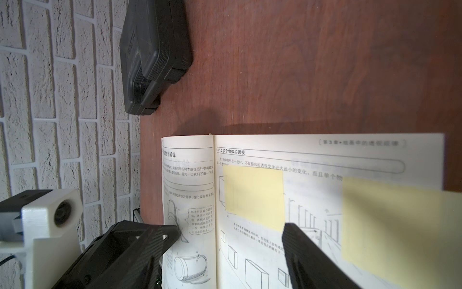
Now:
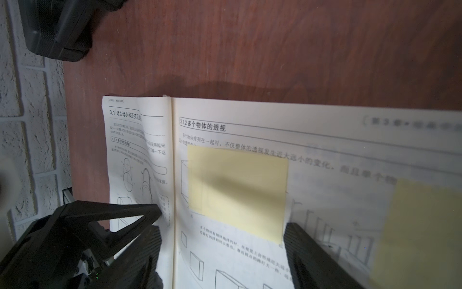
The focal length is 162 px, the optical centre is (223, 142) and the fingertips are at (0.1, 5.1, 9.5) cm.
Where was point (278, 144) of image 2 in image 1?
[275, 161]
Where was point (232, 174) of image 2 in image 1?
[251, 183]
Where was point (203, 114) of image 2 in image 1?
[231, 144]
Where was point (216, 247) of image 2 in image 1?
[244, 240]
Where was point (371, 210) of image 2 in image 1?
[333, 200]
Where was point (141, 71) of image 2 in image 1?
[191, 118]
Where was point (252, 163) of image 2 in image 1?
[261, 174]
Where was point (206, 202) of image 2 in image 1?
[236, 204]
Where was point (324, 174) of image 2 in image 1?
[304, 178]
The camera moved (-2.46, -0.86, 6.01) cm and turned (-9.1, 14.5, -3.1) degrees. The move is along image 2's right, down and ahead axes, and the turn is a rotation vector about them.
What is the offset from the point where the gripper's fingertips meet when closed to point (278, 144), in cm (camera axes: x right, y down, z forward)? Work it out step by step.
Match in image 1: (275, 161)
Lens distortion: small
With the camera's turn undone = (275, 161) rotated by (9.1, -14.5, 3.1) degrees = (232, 136)
Parallax in x = 232 − 278 = -46 px
Pixels from centre = 232 − 223 = 9 px
Depth = (focal length × move right − pixels from centre × move ahead) ÷ parallax = (162 × (-2.46) − 9 × 6.01) ÷ (-46) = (-398.52 − 54.09) ÷ (-46) = -452.61 ÷ (-46) = 9.8 cm
Right of the camera = (x − centre x) × depth ÷ focal length = (278 − 223) × 9.8 ÷ 162 = 3.3 cm
Down from the camera = (y − centre y) × depth ÷ focal length = (144 − 142) × 9.8 ÷ 162 = 0.1 cm
From the fingertips = (right, down, depth) − fingertips = (3.3, 0.1, 9.8) − (0.1, 5.1, 9.5) = (3.2, -5.0, 0.3) cm
Between the fingers? no
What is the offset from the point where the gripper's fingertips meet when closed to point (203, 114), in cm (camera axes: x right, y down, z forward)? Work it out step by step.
Match in image 1: (231, 144)
Lens distortion: small, but non-square pixels can throw off triangulation
Estimated depth ≈ 12.6 cm
Right of the camera ≈ -1.6 cm
Down from the camera ≈ -2.0 cm
From the fingertips = (right, down, depth) − fingertips = (-1.6, -2.0, 12.6) − (0.1, 5.1, 9.5) = (-1.7, -7.1, 3.1) cm
Between the fingers? no
